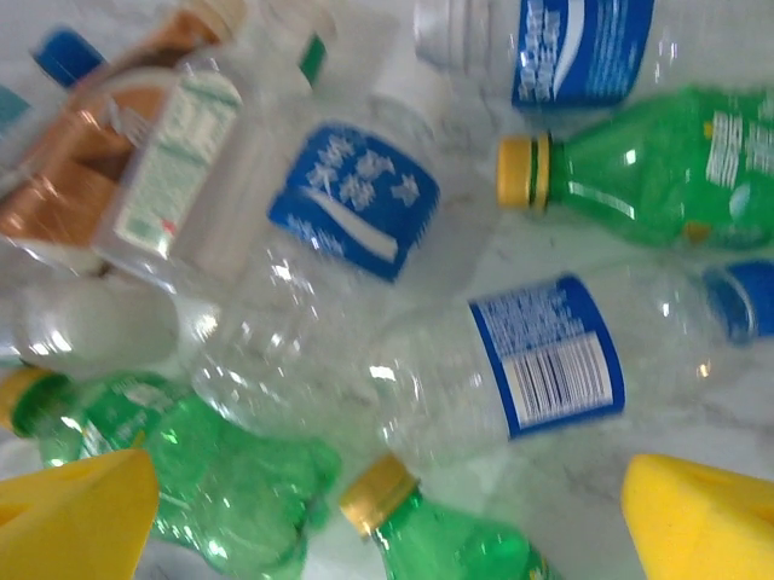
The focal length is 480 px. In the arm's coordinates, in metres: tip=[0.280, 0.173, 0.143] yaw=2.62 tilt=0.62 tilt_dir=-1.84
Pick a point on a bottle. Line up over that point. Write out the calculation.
Bottle: at (679, 169)
Where the gripper would land: (431, 429)
Offset right in the picture: about 0.088 m
Offset up in the picture: about 0.088 m
Picture right, in the arm's axes = (cos(yaw), sin(yaw)) = (cos(2.62), sin(2.62)) = (-0.867, 0.498)
Picture up, in the arm's axes = (-sin(yaw), cos(yaw)) = (-0.498, -0.867)
Move = offset right * picture right + offset up * picture up = 0.088 * (-0.867, 0.498) + 0.088 * (-0.498, -0.867) = (-0.120, -0.032) m
Target = tip + move = (0.280, 0.173) + (-0.120, -0.032) = (0.160, 0.141) m
Length of the move = sqrt((-0.120)^2 + (-0.032)^2) = 0.124 m
Already lined up (within 0.02 m)? 0.124 >= 0.02, so no
